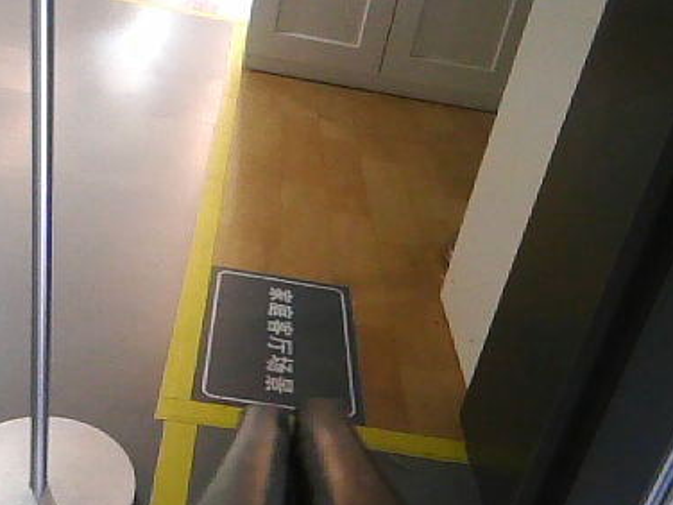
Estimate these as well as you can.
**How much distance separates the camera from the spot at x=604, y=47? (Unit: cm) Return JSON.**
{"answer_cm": 128.2}

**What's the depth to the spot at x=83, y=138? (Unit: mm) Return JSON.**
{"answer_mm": 2479}

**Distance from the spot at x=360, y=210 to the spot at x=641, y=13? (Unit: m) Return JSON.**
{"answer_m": 1.285}

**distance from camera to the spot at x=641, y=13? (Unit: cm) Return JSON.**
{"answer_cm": 117.5}

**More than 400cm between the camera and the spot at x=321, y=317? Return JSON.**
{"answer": false}

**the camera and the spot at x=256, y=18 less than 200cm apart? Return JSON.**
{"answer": false}

